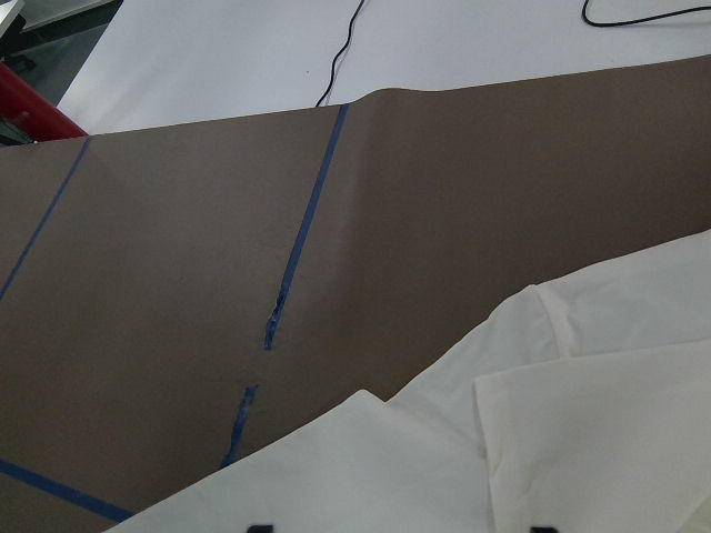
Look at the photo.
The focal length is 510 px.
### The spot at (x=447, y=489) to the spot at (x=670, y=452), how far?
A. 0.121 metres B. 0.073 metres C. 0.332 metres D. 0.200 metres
A

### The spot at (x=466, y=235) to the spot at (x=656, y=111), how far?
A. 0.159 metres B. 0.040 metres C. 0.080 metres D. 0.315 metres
A

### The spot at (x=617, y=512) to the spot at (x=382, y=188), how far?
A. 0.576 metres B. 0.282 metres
B

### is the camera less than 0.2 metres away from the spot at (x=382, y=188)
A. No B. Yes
A

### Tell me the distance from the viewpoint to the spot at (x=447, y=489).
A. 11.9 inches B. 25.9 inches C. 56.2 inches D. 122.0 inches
A

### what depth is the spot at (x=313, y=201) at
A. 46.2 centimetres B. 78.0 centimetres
A

